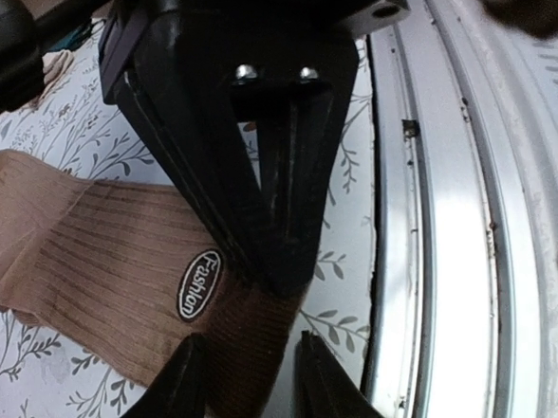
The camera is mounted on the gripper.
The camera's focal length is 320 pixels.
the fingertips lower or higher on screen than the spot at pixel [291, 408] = higher
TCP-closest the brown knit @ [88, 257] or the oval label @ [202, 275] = oval label
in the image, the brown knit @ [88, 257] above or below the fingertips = above
